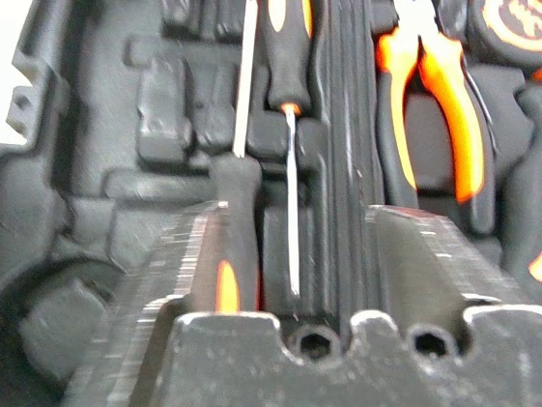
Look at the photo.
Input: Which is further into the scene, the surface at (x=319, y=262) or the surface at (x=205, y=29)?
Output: The surface at (x=205, y=29)
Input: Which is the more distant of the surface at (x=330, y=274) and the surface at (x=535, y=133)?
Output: The surface at (x=535, y=133)
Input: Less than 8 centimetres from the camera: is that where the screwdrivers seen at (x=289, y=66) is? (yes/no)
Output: No
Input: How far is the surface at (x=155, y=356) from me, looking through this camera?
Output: 6.2 centimetres
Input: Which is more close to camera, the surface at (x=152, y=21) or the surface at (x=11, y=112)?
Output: The surface at (x=11, y=112)
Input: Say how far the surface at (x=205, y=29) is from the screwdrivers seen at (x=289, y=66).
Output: 5.0 centimetres
